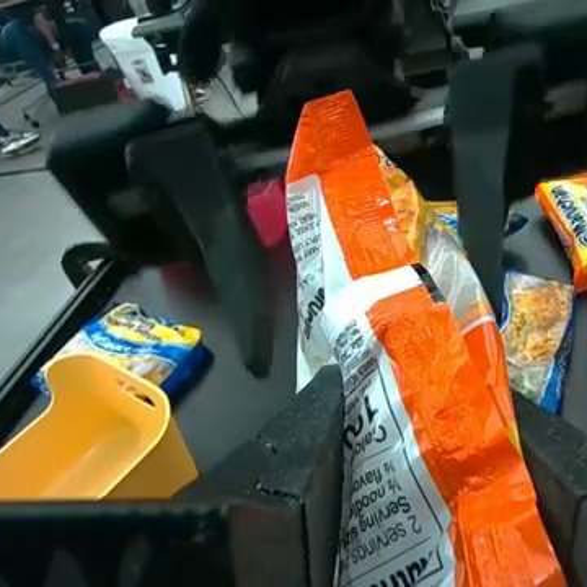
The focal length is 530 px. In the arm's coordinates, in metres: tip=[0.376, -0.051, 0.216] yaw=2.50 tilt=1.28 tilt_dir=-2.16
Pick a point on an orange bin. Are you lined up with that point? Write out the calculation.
Orange bin: at (100, 449)
Spot straight below the gripper: (405, 390)
Gap right in the picture ≈ -0.256 m
Gap up in the picture ≈ 0.178 m (measured parallel to the ground, though from here the point appears below the landing spot)
Picture right, in the arm's axes = (cos(yaw), sin(yaw)) = (cos(2.50), sin(2.50)) = (-0.801, 0.598)
Picture up, in the arm's axes = (-sin(yaw), cos(yaw)) = (-0.598, -0.801)
Move = gap right * picture right + gap up * picture up = -0.256 * (-0.801, 0.598) + 0.178 * (-0.598, -0.801) = (0.099, -0.296) m
New position = tip + move = (0.376, -0.051) + (0.099, -0.296) = (0.475, -0.347) m
Length of the move = sqrt(0.099^2 + (-0.296)^2) = 0.312 m
Lined up (within 0.02 m)? 0.312 >= 0.02, so no
